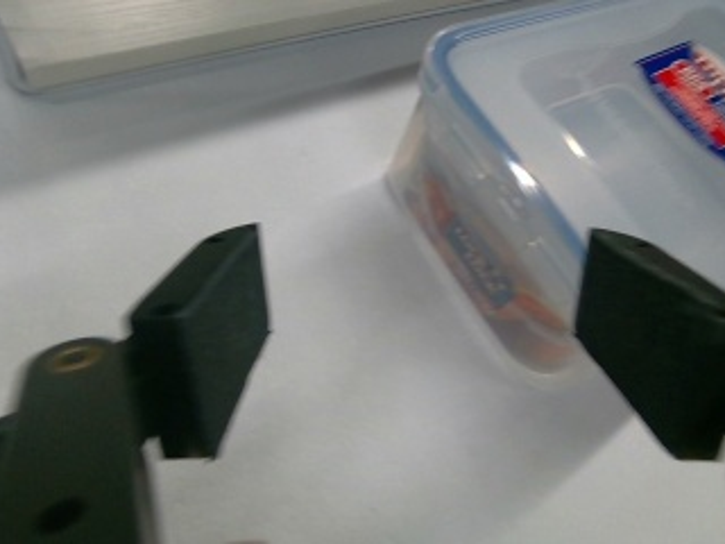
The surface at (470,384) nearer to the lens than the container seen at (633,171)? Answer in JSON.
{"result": false}
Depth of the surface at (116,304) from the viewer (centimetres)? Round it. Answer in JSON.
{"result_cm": 16}
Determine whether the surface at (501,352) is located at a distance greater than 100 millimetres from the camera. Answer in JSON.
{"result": true}
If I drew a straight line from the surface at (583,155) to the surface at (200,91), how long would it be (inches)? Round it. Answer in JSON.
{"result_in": 6}
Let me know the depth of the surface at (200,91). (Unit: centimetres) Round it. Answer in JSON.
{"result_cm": 21}
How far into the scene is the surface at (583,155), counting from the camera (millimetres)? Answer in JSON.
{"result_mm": 142}
